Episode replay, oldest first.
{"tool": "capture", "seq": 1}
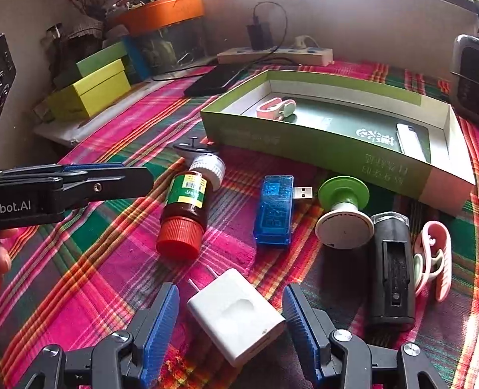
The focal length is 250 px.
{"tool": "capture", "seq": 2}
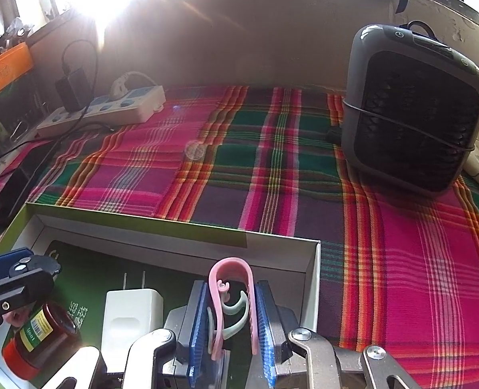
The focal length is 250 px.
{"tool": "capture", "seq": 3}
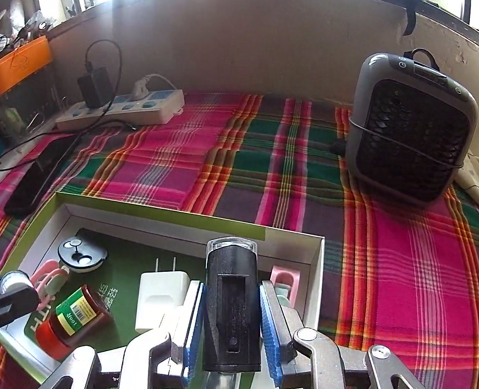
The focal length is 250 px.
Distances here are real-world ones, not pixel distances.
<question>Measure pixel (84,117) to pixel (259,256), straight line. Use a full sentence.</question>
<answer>The segment joining pixel (84,117) and pixel (259,256) has a length of 374 mm.</answer>
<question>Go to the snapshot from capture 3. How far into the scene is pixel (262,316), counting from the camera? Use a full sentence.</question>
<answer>In camera coordinates, pixel (262,316) has a depth of 95 mm.</answer>
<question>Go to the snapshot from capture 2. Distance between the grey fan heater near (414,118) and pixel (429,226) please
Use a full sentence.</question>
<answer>The vector from the grey fan heater near (414,118) to pixel (429,226) has a length of 89 mm.</answer>
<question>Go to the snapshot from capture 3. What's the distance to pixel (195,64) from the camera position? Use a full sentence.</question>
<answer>The distance from the camera to pixel (195,64) comes out to 378 mm.</answer>
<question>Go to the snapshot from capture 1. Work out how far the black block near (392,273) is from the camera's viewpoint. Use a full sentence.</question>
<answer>The black block near (392,273) appears at a camera distance of 102 mm.</answer>
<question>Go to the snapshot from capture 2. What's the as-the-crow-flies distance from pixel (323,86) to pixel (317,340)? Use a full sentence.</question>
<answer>Measured in 3D, the distance from pixel (323,86) to pixel (317,340) is 348 mm.</answer>
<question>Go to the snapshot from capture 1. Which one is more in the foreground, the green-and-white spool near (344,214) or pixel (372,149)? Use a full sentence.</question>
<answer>The nearer to the camera, of the green-and-white spool near (344,214) and pixel (372,149), is the green-and-white spool near (344,214).</answer>
